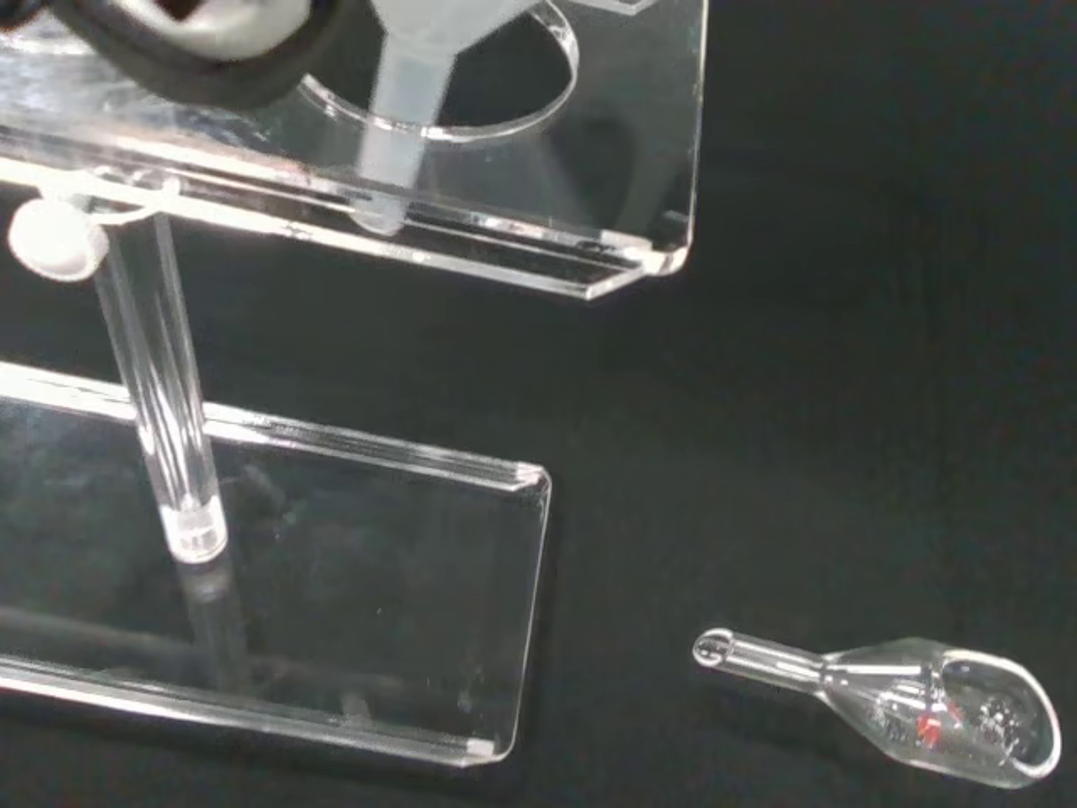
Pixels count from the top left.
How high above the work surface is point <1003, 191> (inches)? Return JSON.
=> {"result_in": 0.0}
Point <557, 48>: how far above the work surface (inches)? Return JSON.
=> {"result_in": 7.3}
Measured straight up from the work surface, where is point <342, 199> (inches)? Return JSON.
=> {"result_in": 7.3}
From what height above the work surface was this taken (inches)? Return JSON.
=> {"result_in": 11.1}
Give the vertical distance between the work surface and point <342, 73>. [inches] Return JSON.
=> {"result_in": 7.4}
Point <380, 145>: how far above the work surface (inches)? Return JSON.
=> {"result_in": 7.3}
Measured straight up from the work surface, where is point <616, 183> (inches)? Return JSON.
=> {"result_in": 7.3}
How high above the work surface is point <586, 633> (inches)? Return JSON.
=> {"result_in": 0.0}
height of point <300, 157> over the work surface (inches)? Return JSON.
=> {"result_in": 7.3}
